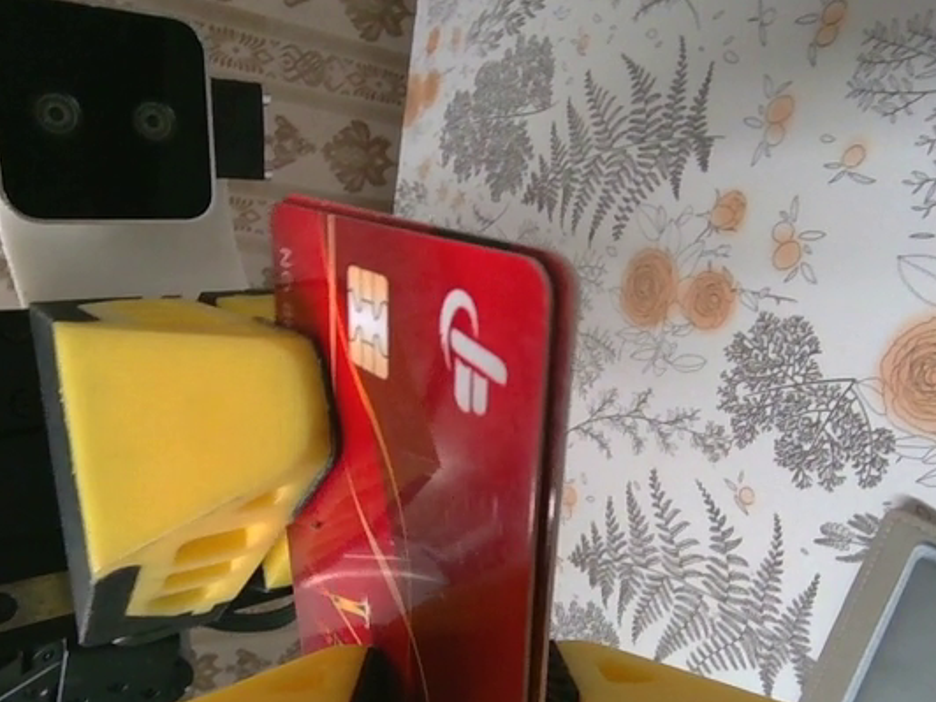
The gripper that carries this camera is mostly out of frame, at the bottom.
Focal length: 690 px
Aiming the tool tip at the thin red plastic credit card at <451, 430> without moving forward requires 0.2 centimeters left and 4.1 centimeters up.
